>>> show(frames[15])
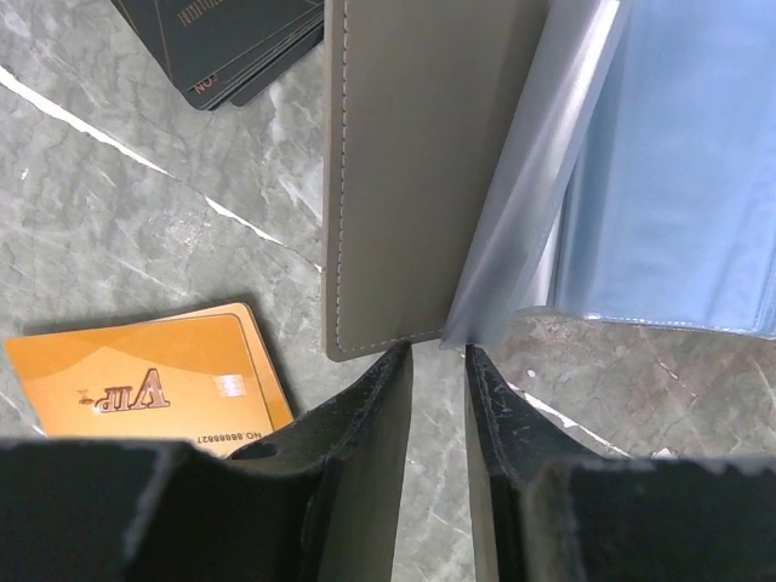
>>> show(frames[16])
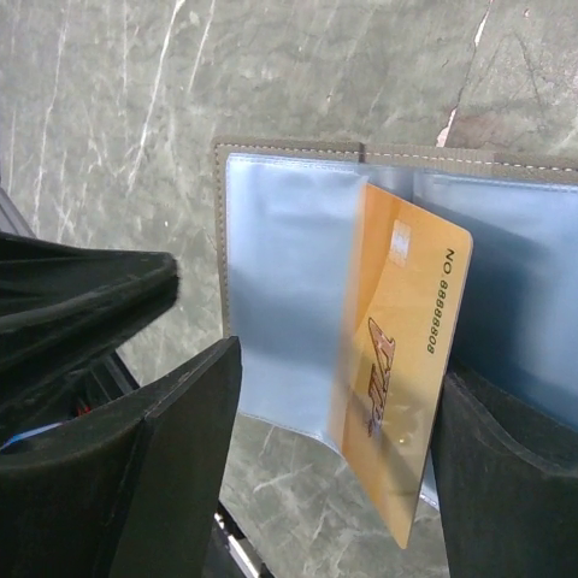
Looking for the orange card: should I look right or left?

right

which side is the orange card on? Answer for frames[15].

left

